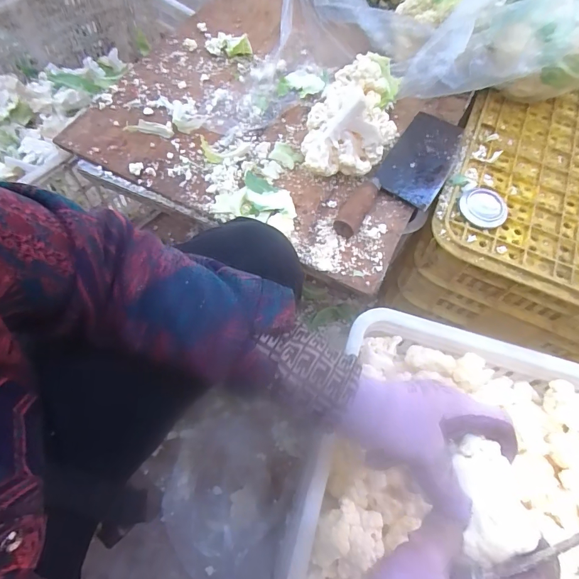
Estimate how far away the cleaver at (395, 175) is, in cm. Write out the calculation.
Opposite edges: (445, 121), (347, 239)
Physical size: about 21.5 cm
Apparent size = sqrt((445 - 347)^2 + (239 - 121)^2) = 153 px
Focal length: about 400 px
Distance from the camera = focal length * physical size / apparent size = 400 * 21.5 / 153 = 56.2 cm
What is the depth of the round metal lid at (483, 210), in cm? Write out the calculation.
Opposite edges: (458, 208), (508, 208)
Physical size: about 6.8 cm
Apparent size = 508 - 458 = 50 px
Distance from the camera = focal length * physical size / apparent size = 400 * 6.8 / 50 = 54.4 cm
